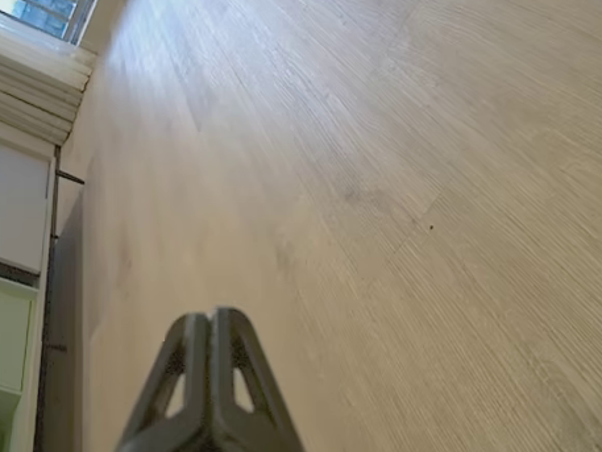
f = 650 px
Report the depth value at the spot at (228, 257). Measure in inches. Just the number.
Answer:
51
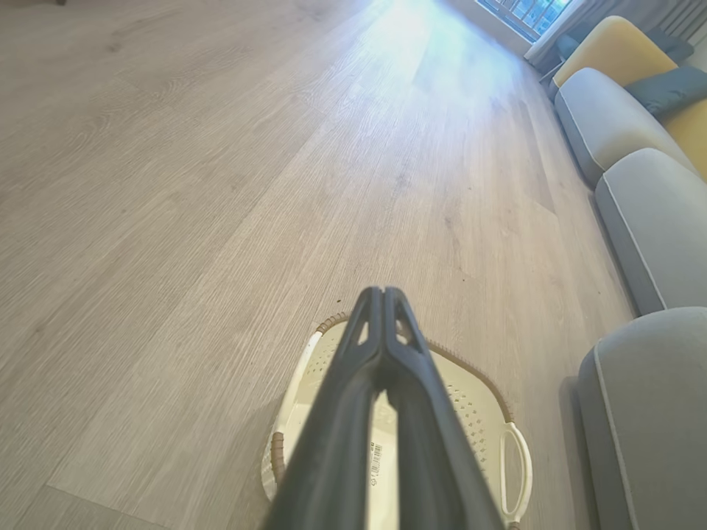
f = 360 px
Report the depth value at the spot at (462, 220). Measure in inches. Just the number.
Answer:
40
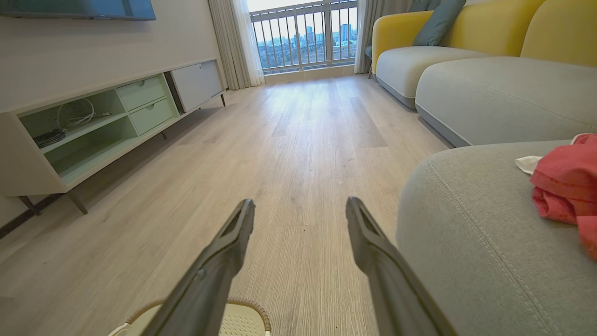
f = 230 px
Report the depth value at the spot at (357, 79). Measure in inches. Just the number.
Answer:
124
